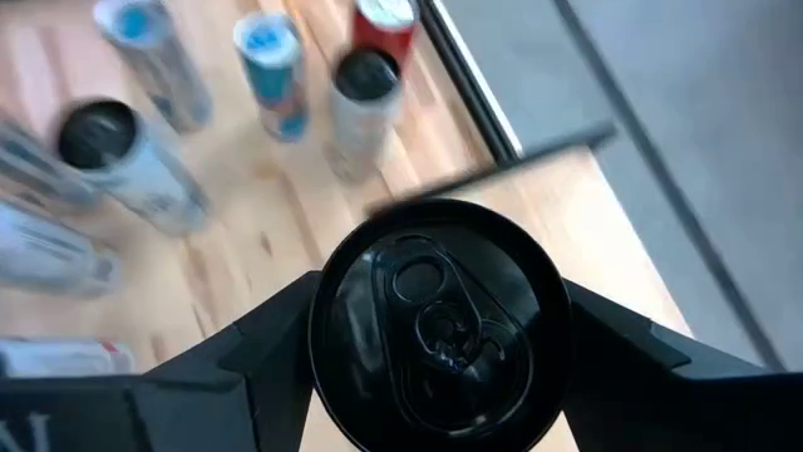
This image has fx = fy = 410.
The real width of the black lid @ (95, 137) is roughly 5 centimetres.
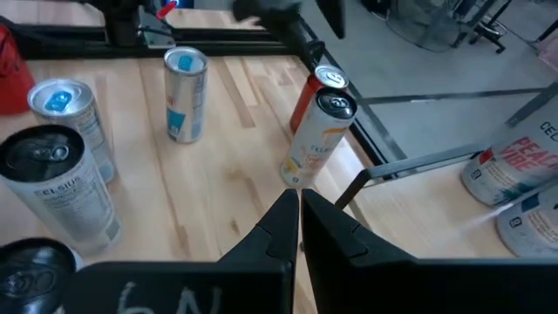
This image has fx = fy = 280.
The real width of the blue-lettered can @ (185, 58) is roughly 5 centimetres.
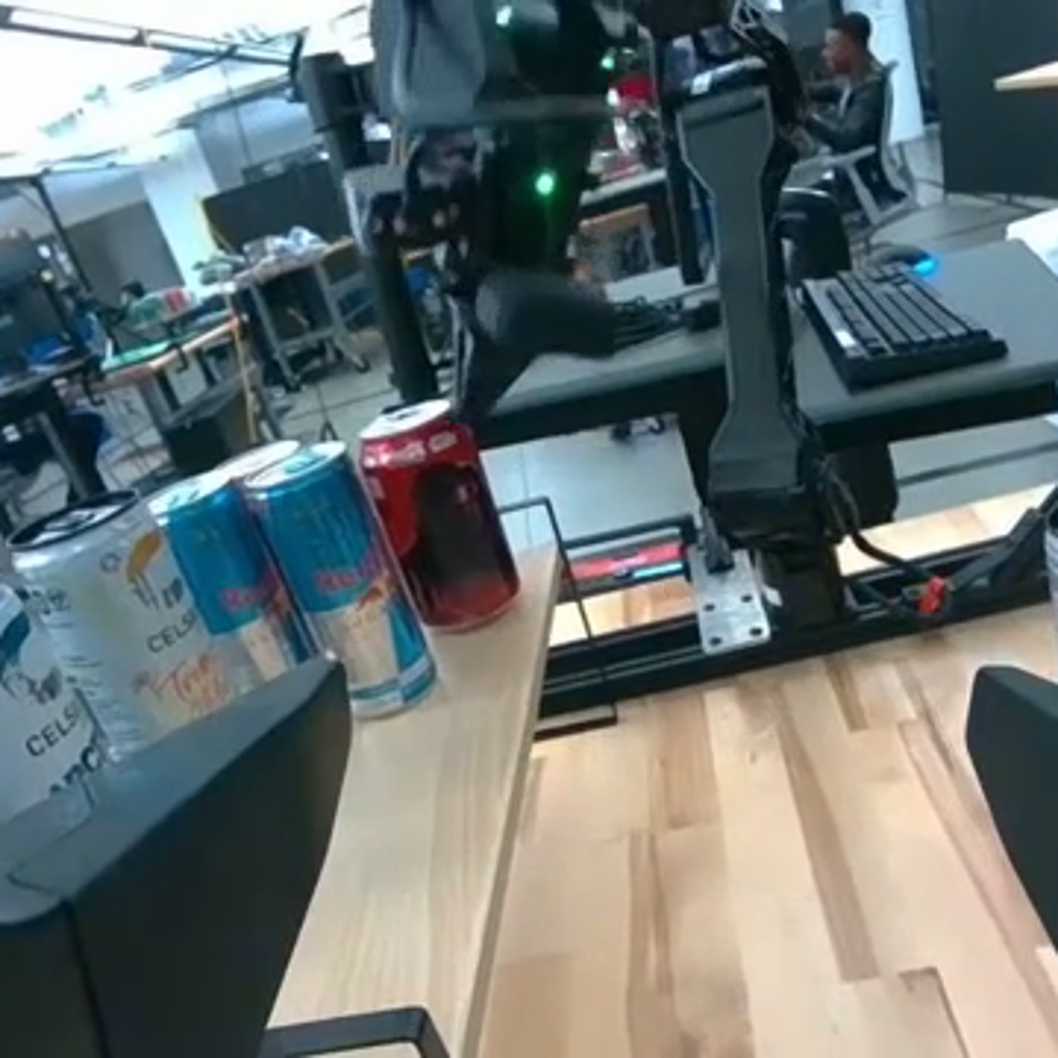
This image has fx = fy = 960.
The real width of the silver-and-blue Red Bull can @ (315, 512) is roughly 5 centimetres.
